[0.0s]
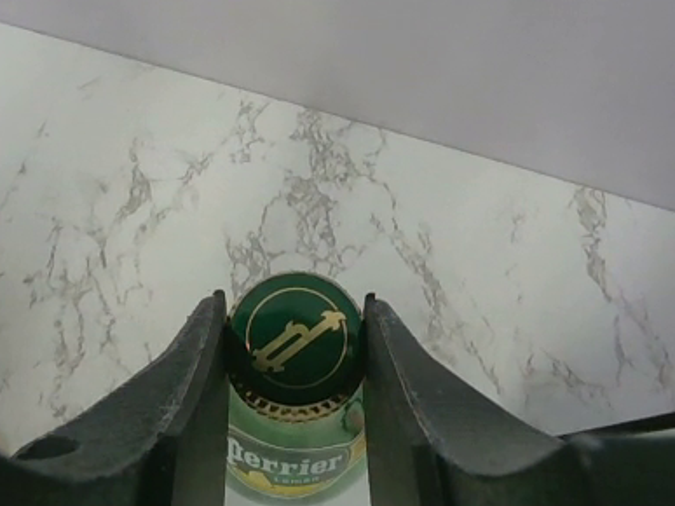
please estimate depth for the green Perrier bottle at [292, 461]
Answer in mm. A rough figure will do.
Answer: 136 millimeters
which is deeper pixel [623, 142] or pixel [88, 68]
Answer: pixel [88, 68]
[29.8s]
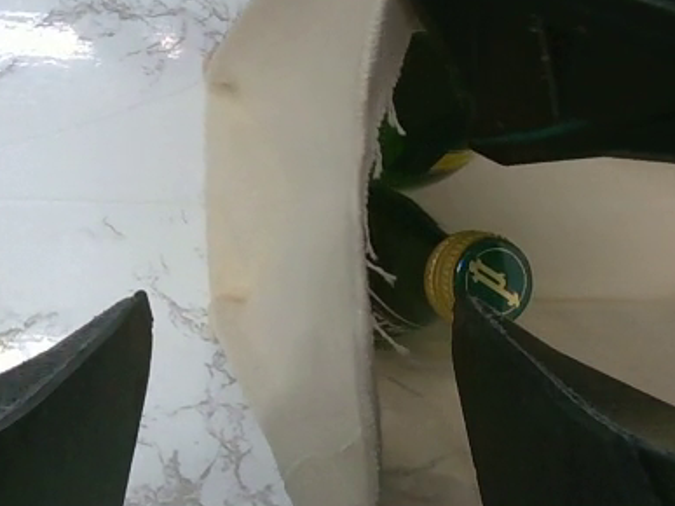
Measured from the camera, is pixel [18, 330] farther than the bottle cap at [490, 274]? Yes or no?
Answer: yes
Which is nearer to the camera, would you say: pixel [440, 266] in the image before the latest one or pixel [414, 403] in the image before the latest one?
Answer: pixel [414, 403] in the image before the latest one
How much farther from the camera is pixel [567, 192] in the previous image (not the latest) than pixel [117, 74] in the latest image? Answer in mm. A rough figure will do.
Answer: 65 millimeters
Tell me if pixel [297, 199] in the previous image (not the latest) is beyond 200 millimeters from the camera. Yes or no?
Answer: yes
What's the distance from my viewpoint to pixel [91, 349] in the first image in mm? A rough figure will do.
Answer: 356 millimeters
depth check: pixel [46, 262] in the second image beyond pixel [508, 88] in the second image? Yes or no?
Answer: yes
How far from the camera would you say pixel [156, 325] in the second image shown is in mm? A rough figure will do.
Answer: 346 millimeters
